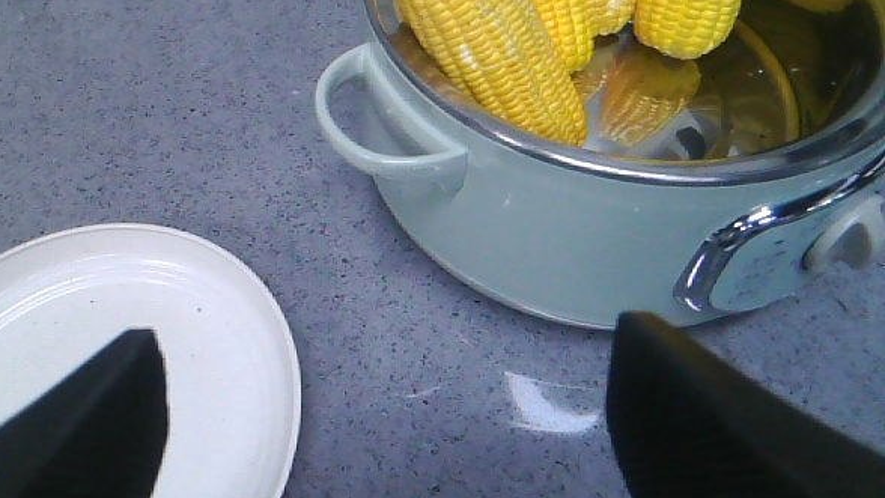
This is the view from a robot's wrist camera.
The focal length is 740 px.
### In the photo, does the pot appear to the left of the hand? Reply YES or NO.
NO.

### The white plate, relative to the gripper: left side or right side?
left

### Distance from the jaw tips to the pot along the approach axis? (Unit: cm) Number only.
15.8

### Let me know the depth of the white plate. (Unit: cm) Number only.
36.9

